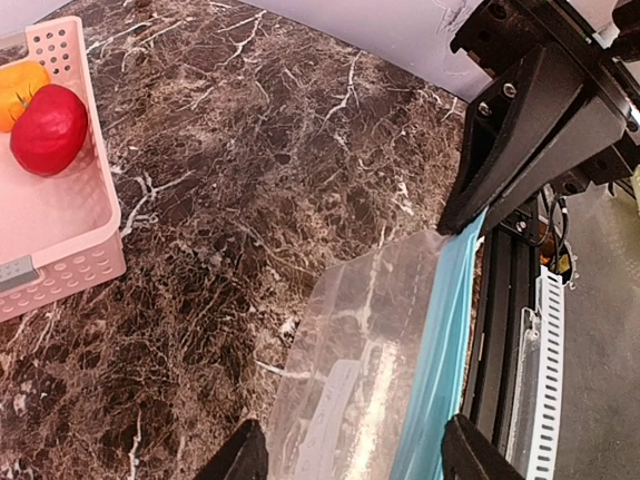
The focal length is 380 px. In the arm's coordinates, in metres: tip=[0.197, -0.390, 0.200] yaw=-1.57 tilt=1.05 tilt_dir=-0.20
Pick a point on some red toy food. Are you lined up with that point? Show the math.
Red toy food: pixel (48, 136)
Spot straight below the gripper: (267, 449)
Error right in the picture ≈ -0.219 m
Error up in the picture ≈ 0.194 m
Picture right, in the arm's axes = (cos(yaw), sin(yaw)) = (cos(-1.57), sin(-1.57)) = (0.001, -1.000)
Picture up, in the arm's axes = (-sin(yaw), cos(yaw)) = (1.000, 0.001)
Move = error right × picture right + error up × picture up = -0.219 × (0.001, -1.000) + 0.194 × (1.000, 0.001) = (0.194, 0.219) m
Goal = tip + move = (0.197, -0.390) + (0.194, 0.219) = (0.391, -0.171) m
Length of the move = √(0.194² + 0.219²) = 0.293 m
Lined up (within 0.02 m)? 0.293 ≥ 0.02, so no
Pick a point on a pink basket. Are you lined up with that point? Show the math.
Pink basket: pixel (50, 208)
Spot straight below the gripper: (267, 449)
Error right in the picture ≈ -0.217 m
Error up in the picture ≈ 0.161 m
Picture right, in the arm's axes = (cos(yaw), sin(yaw)) = (cos(-1.57), sin(-1.57)) = (0.001, -1.000)
Picture up, in the arm's axes = (-sin(yaw), cos(yaw)) = (1.000, 0.001)
Move = error right × picture right + error up × picture up = -0.217 × (0.001, -1.000) + 0.161 × (1.000, 0.001) = (0.161, 0.217) m
Goal = tip + move = (0.197, -0.390) + (0.161, 0.217) = (0.358, -0.173) m
Length of the move = √(0.161² + 0.217²) = 0.270 m
Lined up (within 0.02 m)? 0.270 ≥ 0.02, so no
